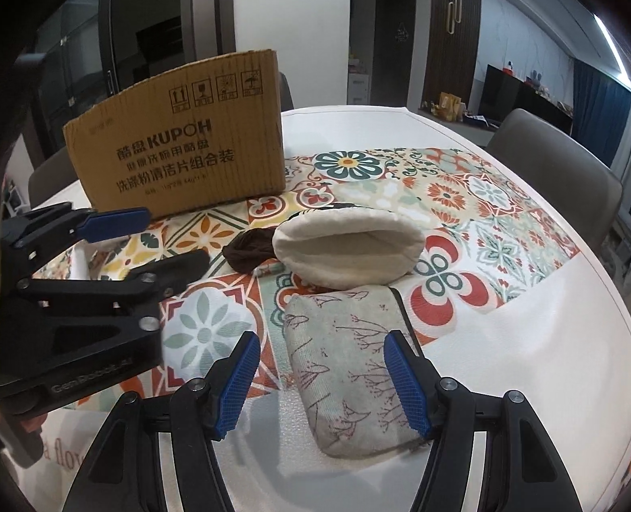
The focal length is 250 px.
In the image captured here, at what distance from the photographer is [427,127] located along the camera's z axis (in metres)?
0.480

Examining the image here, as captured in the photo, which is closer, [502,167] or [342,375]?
[342,375]

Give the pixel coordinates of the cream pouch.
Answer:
(350, 249)

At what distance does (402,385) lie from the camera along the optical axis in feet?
0.282

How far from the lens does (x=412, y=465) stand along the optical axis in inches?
3.64

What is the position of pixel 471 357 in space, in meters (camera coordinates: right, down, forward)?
(0.106, 0.068, 0.135)

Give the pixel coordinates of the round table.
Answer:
[560,335]

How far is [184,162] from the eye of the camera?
0.204m

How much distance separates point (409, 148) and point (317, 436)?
16.22 inches

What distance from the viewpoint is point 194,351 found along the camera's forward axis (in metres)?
0.143

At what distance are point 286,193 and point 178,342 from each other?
0.186 m

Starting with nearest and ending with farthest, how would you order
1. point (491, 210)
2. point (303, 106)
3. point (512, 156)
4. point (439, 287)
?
point (439, 287), point (491, 210), point (512, 156), point (303, 106)

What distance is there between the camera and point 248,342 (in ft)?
0.350

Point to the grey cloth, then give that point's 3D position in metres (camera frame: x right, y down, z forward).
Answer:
(350,367), at (0.018, 0.057, 0.117)

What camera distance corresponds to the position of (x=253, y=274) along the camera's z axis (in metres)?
0.189

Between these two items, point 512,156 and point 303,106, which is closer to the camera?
point 512,156

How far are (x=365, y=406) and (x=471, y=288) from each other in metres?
0.137

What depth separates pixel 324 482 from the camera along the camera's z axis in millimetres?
90

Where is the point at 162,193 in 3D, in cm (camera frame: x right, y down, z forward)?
(-16.0, -6.8, 21.9)

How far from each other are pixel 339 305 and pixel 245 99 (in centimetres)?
18.5
